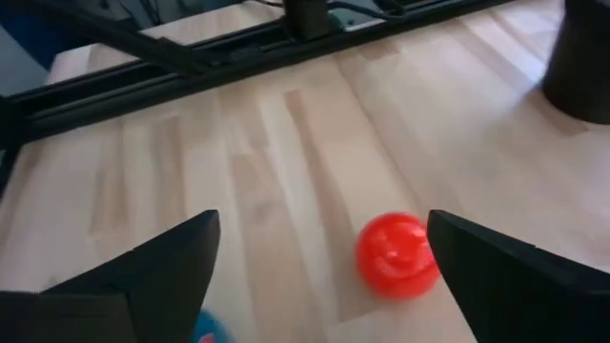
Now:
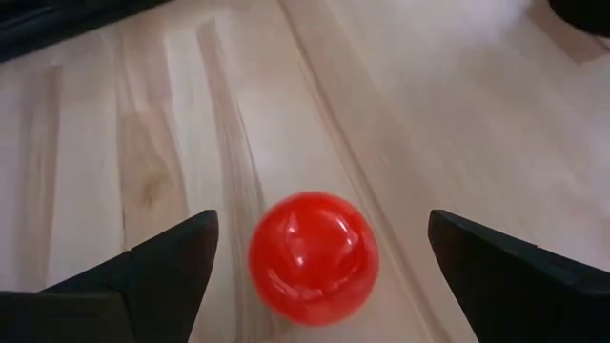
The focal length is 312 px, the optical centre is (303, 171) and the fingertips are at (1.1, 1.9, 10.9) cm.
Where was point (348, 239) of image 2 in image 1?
[422, 243]
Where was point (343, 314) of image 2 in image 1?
[416, 294]
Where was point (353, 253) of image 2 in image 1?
[425, 252]
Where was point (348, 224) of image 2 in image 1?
[422, 233]
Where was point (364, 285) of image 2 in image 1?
[430, 274]
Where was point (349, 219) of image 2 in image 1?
[422, 230]
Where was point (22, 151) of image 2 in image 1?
[156, 180]
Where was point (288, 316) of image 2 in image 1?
[381, 293]
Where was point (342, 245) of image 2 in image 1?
[419, 246]
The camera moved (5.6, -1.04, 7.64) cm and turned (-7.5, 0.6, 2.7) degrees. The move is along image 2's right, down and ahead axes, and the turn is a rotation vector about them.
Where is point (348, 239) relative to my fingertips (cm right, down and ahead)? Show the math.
In image 1: (422, 243)
Lens distortion: small
With the camera's turn undone = (422, 243) rotated by (7.5, -0.6, -2.7) degrees = (418, 195)
Disparity in x = 418 - 348 = 70 px
Pixels from centre = 418 - 303 = 115 px
Depth = (focal length * move right - pixels from centre * move ahead) / disparity = (312 * 5.6 - 115 * 7.64) / 70 = (1747.2 - 878.6) / 70 = 868.6 / 70 = 12.4 cm
Right of the camera = (x - centre x) * depth / focal length = (348 - 303) * 12.4 / 312 = 1.8 cm
Down from the camera = (y - centre y) * depth / focal length = (239 - 171) * 12.4 / 312 = 2.7 cm
Offset = (right, down, depth) - fingertips = (1.8, 2.7, 12.4) - (1.1, 1.9, 10.9) = (0.7, 0.8, 1.5) cm
Between the fingers? maybe
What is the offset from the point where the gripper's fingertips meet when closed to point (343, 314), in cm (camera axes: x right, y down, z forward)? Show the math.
In image 1: (416, 294)
Lens distortion: small
With the camera's turn undone = (416, 294) rotated by (7.5, -0.6, -2.7) degrees = (412, 243)
Disparity in y = 243 - 314 = -71 px
Pixels from centre = 243 - 171 = 72 px
Depth = (focal length * move down - pixels from centre * move ahead) / disparity = (312 * (-1.04) - 72 * 7.64) / (-71) = (-324.48 - 550.08) / (-71) = -874.56 / (-71) = 12.3 cm
Right of the camera = (x - centre x) * depth / focal length = (343 - 303) * 12.3 / 312 = 1.6 cm
Down from the camera = (y - centre y) * depth / focal length = (314 - 171) * 12.3 / 312 = 5.6 cm
Offset = (right, down, depth) - fingertips = (1.6, 5.6, 12.3) - (1.1, 1.9, 10.9) = (0.5, 3.7, 1.4) cm
Between the fingers? no
